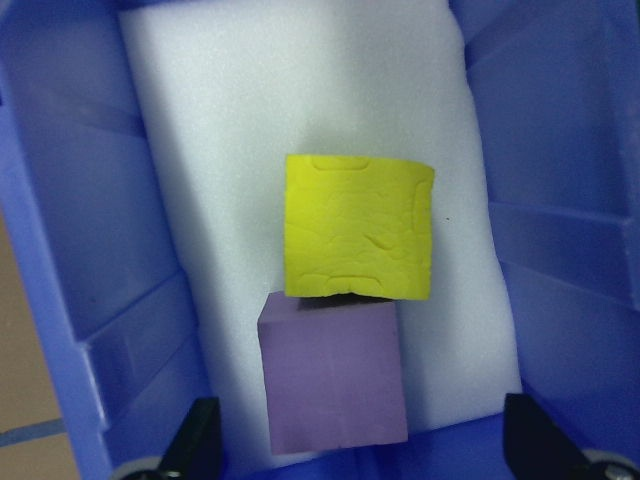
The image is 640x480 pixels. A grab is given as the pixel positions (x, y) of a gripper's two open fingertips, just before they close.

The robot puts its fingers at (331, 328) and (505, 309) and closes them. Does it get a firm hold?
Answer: No

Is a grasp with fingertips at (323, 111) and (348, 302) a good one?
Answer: No

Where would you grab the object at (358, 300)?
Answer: [[242, 284], [431, 309]]

